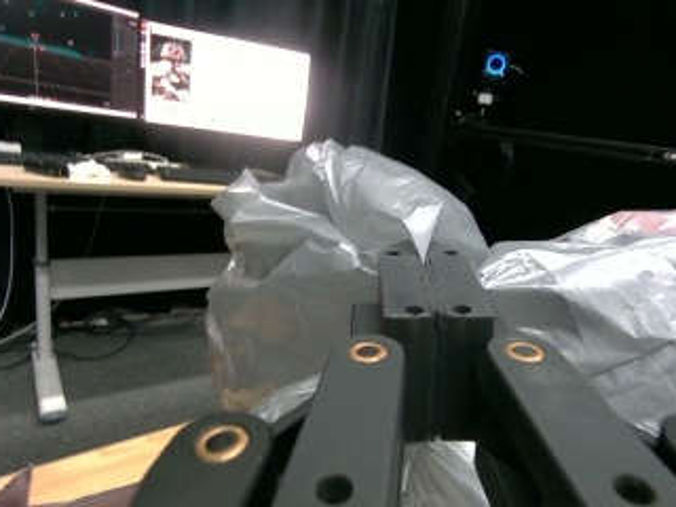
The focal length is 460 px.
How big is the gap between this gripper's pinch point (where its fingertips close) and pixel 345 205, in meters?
0.057

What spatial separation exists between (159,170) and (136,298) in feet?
2.741

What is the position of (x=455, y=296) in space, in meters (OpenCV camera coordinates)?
(0.022, 0.008, 0.086)

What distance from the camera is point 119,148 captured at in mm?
1820

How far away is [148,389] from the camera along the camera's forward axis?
162.9 cm

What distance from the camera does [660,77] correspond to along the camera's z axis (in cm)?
102.6

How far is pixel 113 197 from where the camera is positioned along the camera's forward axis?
1.814m

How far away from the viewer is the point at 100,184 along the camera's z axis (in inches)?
50.76

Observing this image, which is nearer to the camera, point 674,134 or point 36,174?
point 674,134

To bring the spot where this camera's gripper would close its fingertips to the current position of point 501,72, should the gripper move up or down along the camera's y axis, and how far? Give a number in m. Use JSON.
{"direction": "up", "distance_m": 0.555}

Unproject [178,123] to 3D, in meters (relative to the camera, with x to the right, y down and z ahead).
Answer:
(-0.577, -0.474, 1.717)

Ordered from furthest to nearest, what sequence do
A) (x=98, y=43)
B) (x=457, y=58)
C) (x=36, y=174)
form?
(x=98, y=43)
(x=457, y=58)
(x=36, y=174)

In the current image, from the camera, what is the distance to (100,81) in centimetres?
156.5

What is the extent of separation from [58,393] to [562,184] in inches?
64.85

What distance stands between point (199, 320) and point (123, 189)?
98.9 cm

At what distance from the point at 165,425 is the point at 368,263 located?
1.541 meters

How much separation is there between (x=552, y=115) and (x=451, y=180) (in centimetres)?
39.8

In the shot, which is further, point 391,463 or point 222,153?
point 222,153

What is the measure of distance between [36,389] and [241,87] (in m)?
1.232

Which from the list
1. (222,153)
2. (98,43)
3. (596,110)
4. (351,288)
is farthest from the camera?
(222,153)

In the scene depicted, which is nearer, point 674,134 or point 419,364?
point 419,364

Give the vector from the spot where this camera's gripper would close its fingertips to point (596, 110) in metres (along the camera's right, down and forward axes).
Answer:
(0.657, -0.381, 1.031)

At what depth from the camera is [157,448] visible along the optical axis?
1.682 ft

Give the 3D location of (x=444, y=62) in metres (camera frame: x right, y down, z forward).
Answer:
(0.341, -0.608, 1.432)

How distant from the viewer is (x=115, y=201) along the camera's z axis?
5.959ft

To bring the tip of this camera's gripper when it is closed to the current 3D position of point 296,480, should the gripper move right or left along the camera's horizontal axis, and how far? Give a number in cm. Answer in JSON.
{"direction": "left", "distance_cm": 2.3}

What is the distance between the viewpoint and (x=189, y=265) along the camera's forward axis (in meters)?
1.917
